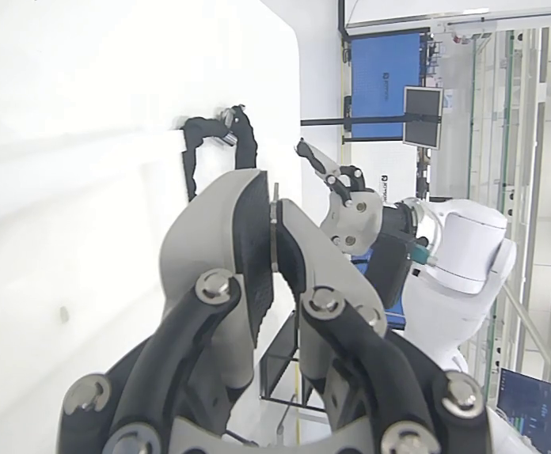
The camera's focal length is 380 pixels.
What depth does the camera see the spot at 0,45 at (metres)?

0.210 metres, roughly.

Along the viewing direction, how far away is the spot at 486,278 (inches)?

It's 17.6 inches away.

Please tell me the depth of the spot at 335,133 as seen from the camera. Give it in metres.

That's 4.345 metres.

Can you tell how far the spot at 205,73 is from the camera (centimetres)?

The depth is 43.6 centimetres.

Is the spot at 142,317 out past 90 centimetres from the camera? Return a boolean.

false

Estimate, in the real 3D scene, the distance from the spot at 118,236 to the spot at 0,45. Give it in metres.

My estimate is 0.157 metres.

